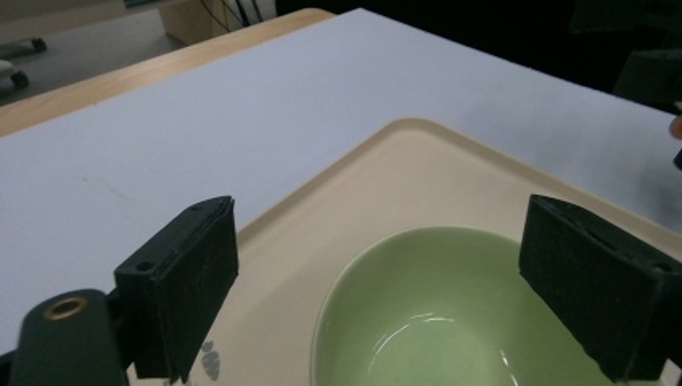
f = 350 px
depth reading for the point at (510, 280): 16.1 centimetres
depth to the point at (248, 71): 38.3 centimetres
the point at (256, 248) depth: 22.2 centimetres
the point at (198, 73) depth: 37.4 centimetres
